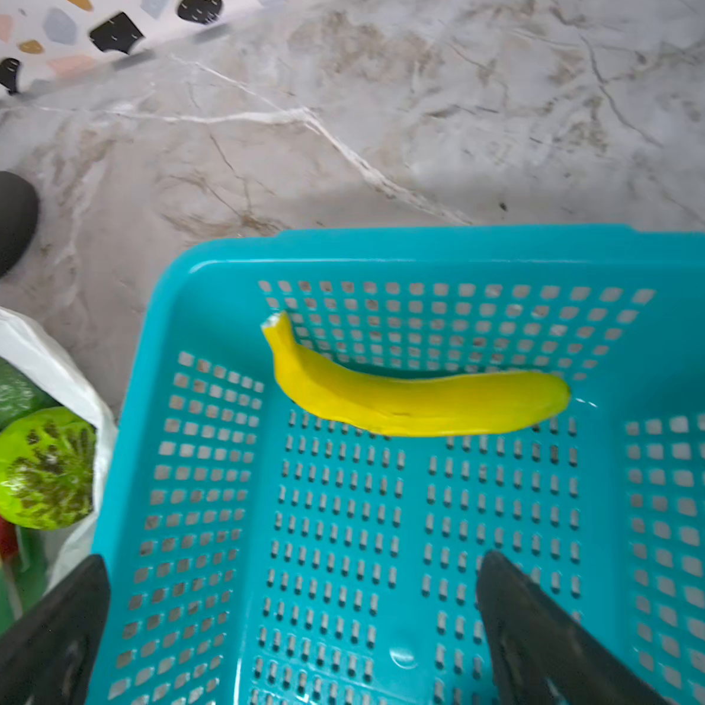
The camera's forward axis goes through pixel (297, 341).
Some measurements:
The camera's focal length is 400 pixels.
> Compute the offset of the yellow banana from the fingertips (where they meet when closed) in the camera frame, x right, y forward, z up, in cm.
(9.2, 11.6, 2.1)
